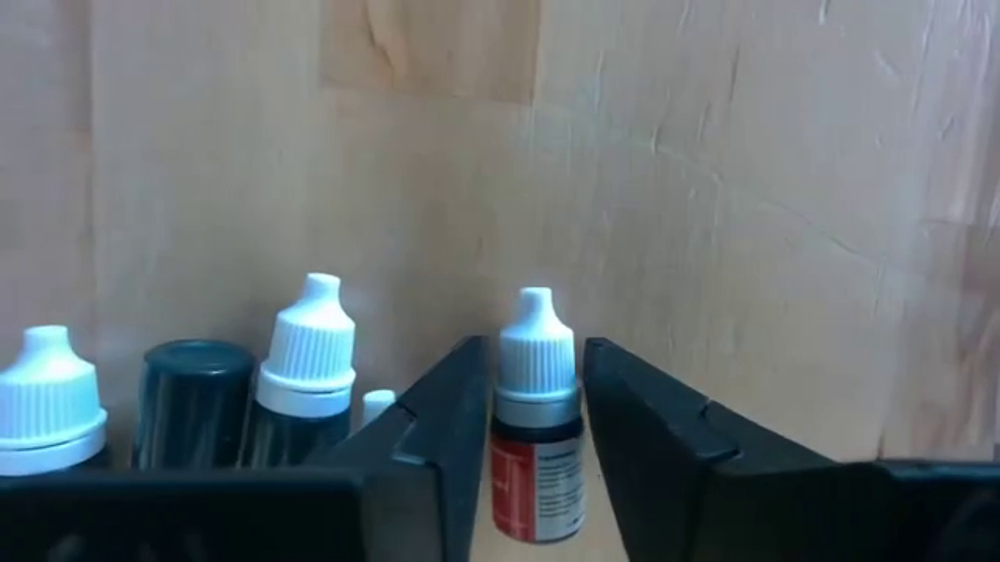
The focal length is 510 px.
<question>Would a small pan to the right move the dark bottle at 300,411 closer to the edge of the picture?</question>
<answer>yes</answer>
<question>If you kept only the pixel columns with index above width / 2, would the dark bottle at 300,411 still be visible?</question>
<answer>no</answer>
